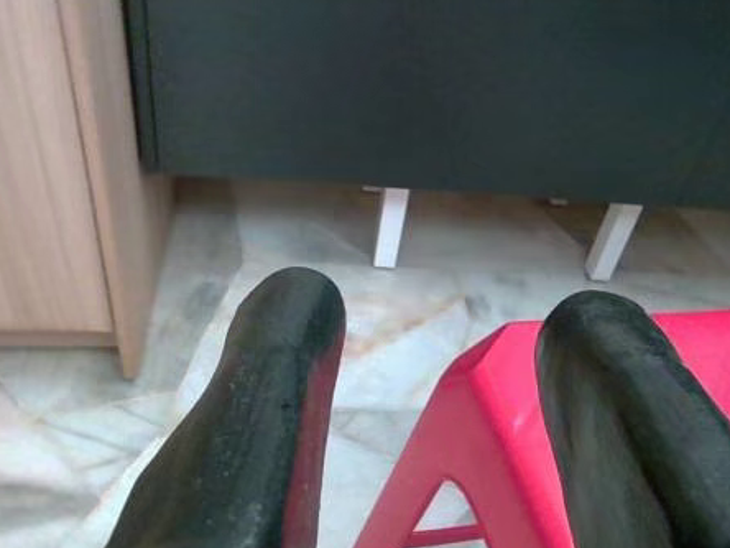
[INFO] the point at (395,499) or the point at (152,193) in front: the point at (395,499)
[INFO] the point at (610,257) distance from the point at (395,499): 830 mm
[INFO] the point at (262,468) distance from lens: 61 mm
